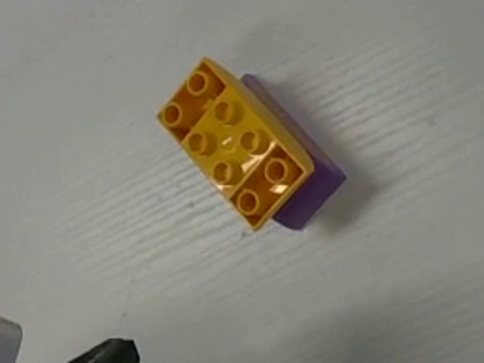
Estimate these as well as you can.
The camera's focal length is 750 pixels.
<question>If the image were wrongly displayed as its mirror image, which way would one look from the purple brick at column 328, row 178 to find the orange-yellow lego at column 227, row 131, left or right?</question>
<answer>right</answer>
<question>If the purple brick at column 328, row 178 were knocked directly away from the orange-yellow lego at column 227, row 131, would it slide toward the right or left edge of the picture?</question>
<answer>right</answer>
